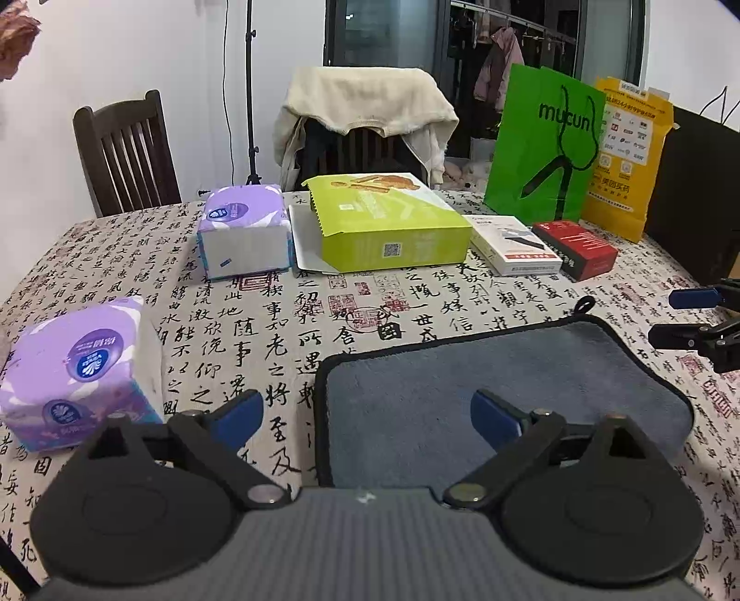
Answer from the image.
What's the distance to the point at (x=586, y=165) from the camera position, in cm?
47.5 cm

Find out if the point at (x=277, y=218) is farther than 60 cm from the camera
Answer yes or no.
no

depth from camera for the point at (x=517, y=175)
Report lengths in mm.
484 mm

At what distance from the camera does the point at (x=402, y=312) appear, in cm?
32.7 cm

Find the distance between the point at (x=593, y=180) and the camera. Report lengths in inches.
20.8 in

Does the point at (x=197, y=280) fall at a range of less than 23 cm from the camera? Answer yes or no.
no

